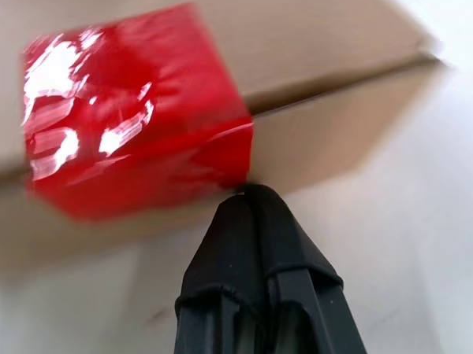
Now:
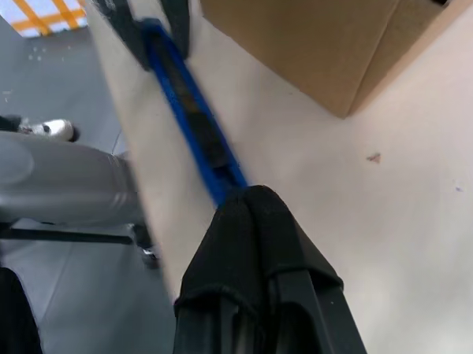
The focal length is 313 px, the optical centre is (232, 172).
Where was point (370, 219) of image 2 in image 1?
out of view
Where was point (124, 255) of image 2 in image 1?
out of view
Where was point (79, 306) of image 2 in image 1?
out of view
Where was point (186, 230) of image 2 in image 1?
out of view
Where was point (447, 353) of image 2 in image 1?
out of view
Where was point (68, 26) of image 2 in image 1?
out of view
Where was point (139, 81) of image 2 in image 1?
out of view
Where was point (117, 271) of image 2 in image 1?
out of view
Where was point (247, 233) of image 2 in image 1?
on the gripper
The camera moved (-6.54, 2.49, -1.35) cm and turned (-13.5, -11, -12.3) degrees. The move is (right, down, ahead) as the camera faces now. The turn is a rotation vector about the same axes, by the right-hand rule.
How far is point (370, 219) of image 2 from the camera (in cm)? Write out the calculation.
Same point in image 1: out of view, so can't triangulate
Estimated depth ≈ 13.1 cm
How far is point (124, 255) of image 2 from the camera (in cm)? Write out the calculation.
Same point in image 1: out of view, so can't triangulate
Estimated depth ≈ 87.2 cm
